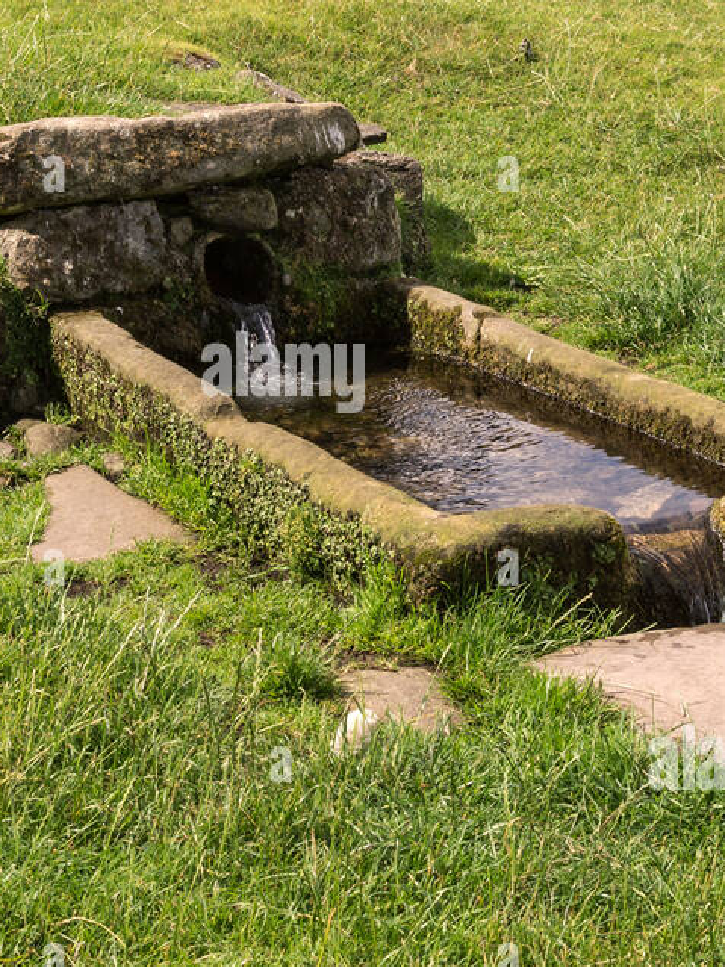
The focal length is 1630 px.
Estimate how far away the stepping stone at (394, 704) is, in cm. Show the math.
Edge pixels: (332, 742), (455, 709)
Physical size ≈ 35.5 cm
Apparent size = √((455 - 332)² + (742 - 709)²) = 127 px
Distance from the camera = focal length · physical size / apparent size = 1630 · 35.5 / 127 = 455.6 cm
